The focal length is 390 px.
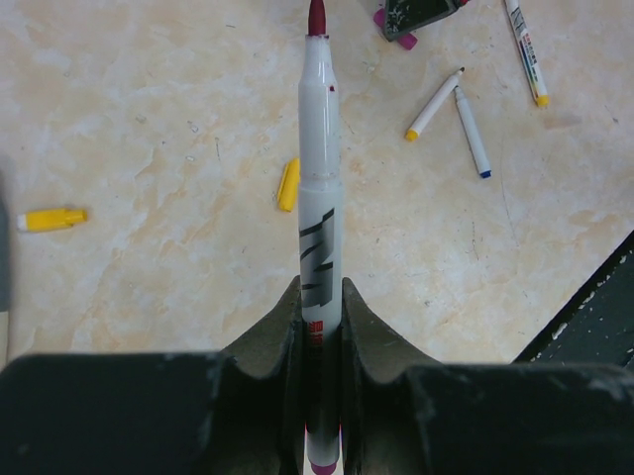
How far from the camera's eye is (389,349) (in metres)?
0.083

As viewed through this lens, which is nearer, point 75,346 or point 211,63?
point 75,346

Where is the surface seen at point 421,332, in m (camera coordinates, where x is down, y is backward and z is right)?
(0.075, -0.308, 0.079)

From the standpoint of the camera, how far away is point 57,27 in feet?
0.945

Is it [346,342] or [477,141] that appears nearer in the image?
[346,342]

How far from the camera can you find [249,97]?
0.307 meters

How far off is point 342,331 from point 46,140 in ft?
0.939

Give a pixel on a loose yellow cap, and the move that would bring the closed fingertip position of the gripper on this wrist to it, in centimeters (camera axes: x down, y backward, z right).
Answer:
(288, 185), offset (-5.9, -14.6, -2.6)

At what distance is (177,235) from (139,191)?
1.69 inches

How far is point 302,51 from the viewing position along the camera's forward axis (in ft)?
1.050

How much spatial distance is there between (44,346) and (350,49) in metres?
0.324

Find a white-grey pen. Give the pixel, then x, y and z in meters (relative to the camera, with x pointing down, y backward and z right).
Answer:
(320, 188), at (-0.010, -0.082, 0.000)

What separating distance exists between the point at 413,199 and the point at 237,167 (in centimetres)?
14.5

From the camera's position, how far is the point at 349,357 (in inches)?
3.35

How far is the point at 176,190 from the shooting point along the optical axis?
0.947ft

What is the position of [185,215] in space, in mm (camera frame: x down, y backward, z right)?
(-17, -288, -101)

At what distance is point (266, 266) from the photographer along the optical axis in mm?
293

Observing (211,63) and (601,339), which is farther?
(601,339)

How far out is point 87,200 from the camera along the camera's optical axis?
0.277m
